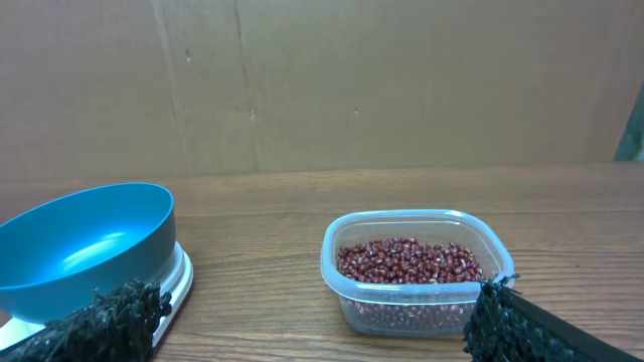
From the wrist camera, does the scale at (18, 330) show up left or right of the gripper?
Left

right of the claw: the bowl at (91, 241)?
No

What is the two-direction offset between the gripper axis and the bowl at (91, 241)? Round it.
Left by 26 centimetres, then down by 15 centimetres

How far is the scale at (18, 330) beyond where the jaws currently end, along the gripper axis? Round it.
14 centimetres

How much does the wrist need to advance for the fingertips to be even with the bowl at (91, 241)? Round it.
23 centimetres

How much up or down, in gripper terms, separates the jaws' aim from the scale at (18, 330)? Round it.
Down by 18 centimetres

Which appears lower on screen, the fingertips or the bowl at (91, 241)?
The fingertips

